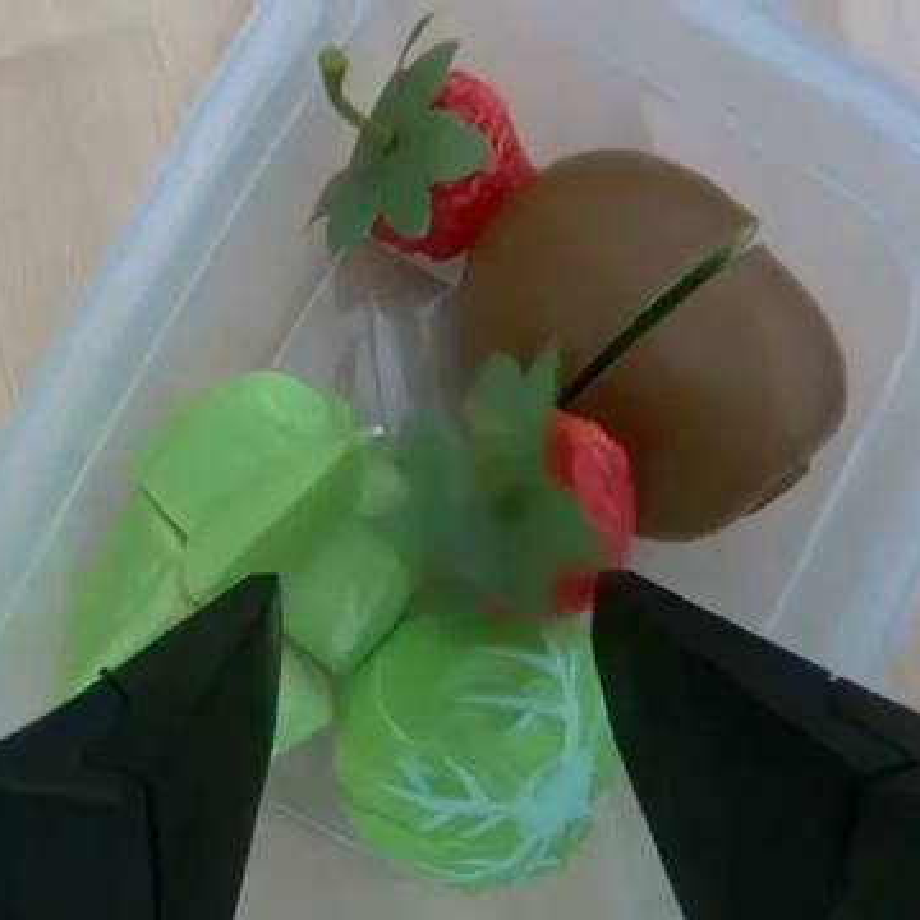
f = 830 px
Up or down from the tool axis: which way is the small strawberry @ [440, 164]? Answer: up
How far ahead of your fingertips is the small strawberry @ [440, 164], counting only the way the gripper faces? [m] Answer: around 0.047 metres
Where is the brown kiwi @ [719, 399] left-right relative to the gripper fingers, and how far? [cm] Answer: right: 4.3 centimetres
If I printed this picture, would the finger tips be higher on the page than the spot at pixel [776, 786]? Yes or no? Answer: yes
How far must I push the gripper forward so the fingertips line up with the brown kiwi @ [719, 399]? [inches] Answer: around 0.9 inches
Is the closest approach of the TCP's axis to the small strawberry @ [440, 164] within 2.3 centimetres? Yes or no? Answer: no
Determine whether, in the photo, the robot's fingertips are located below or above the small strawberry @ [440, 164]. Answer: below
